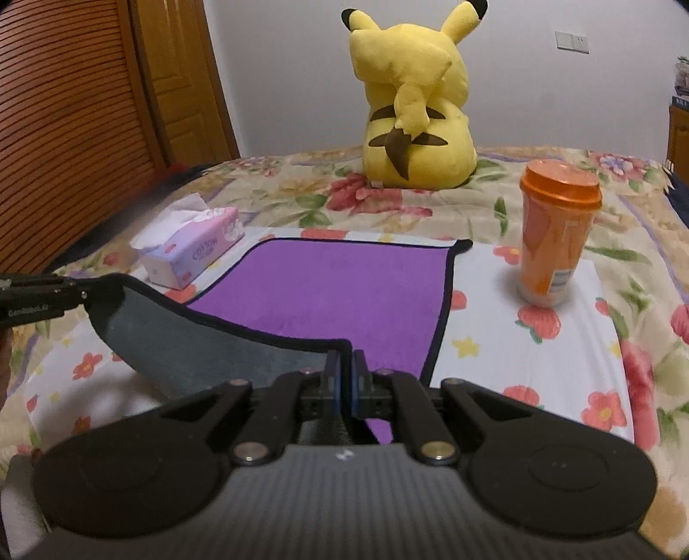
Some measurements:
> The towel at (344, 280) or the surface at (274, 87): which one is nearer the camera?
the towel at (344, 280)
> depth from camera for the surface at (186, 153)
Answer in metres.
about 1.518 metres
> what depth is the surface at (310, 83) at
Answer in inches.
about 58.1 inches
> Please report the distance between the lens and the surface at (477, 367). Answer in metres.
about 0.242 metres
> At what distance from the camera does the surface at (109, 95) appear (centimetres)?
about 61.5 centimetres
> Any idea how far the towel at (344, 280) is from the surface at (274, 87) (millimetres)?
about 1680 millimetres
